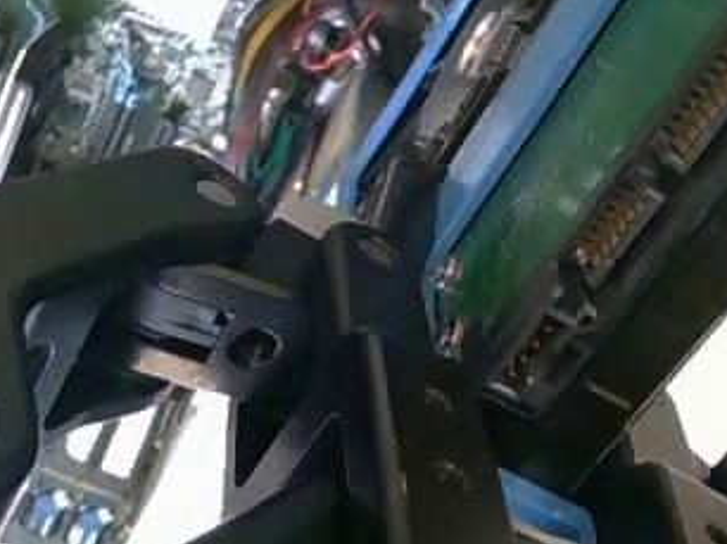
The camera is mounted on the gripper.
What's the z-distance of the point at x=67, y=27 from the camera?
44.3 centimetres
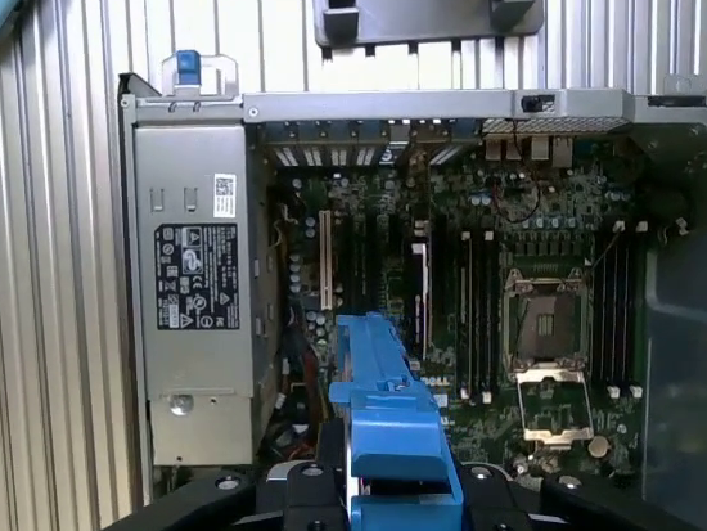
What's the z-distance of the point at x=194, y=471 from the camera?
36.7 centimetres
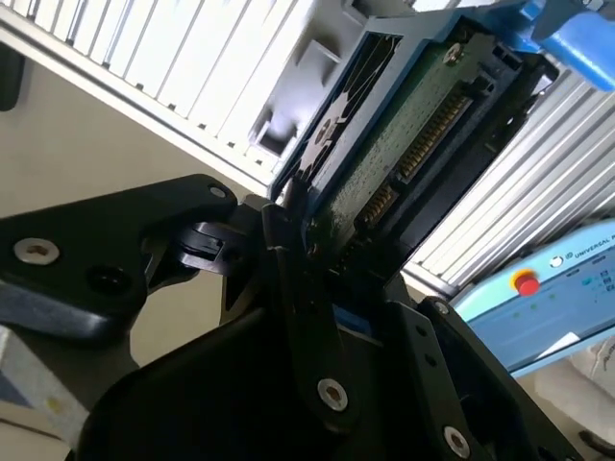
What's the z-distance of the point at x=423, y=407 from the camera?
7.3 centimetres
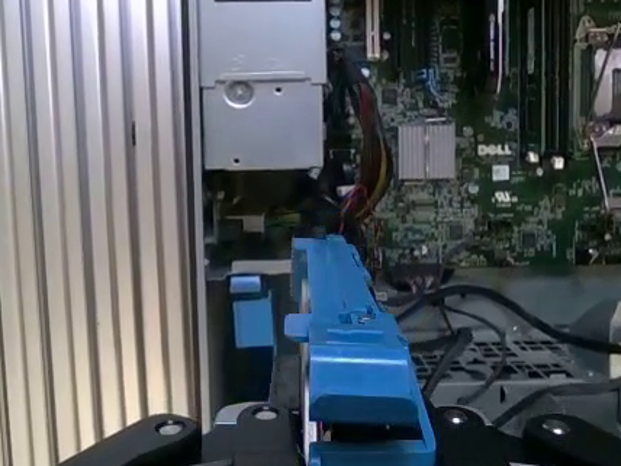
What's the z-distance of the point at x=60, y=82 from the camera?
46.8 centimetres
